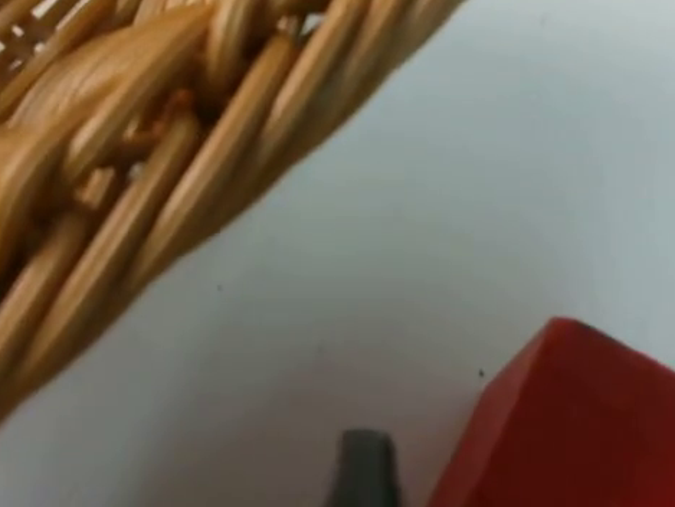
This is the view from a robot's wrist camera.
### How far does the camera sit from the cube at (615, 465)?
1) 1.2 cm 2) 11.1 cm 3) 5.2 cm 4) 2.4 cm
2

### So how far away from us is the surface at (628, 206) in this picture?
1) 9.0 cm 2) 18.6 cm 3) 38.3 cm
2

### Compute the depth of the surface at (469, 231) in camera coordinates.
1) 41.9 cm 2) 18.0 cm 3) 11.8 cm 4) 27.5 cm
2

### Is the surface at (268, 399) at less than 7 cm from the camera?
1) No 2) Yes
1

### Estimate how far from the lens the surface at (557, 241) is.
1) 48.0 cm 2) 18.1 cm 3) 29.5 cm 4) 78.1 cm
2

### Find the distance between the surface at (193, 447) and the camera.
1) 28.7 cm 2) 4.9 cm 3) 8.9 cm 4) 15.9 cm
4

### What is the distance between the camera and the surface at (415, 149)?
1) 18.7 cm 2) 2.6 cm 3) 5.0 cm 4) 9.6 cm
1

